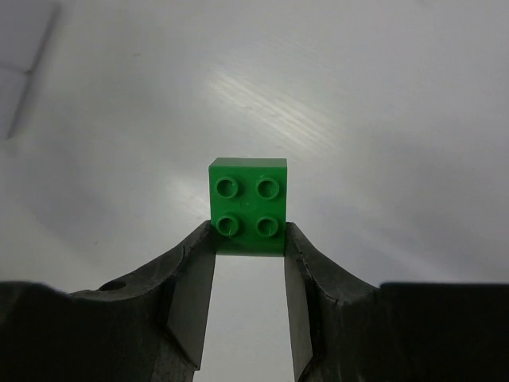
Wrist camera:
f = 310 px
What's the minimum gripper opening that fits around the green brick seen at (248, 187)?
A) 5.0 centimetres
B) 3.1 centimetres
B)
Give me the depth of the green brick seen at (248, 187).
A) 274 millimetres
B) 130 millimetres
B)
